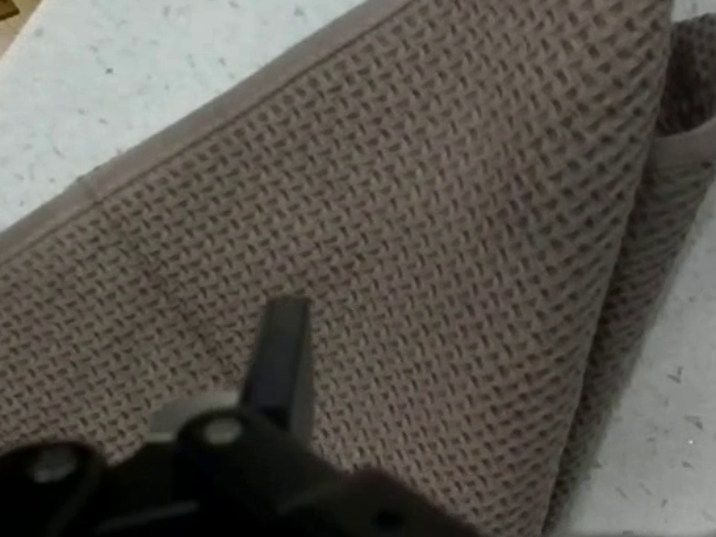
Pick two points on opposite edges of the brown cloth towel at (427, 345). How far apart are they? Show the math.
True size ≈ 13.5 cm
Endpoints: (236, 87), (548, 509)
Size in pixels = √((548 - 236)² + (509 - 87)²) = 525 px
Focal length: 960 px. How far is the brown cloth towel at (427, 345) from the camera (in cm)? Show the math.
Depth = focal length × true size / size in pixels = 960 × 13.5 / 525 = 24.7 cm
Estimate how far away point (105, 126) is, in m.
0.27
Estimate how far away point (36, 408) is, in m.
0.28
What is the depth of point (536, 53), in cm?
20.1
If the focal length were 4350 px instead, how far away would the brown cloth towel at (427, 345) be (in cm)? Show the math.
Depth = focal length × true size / size in pixels = 4350 × 13.5 / 525 = 111.9 cm
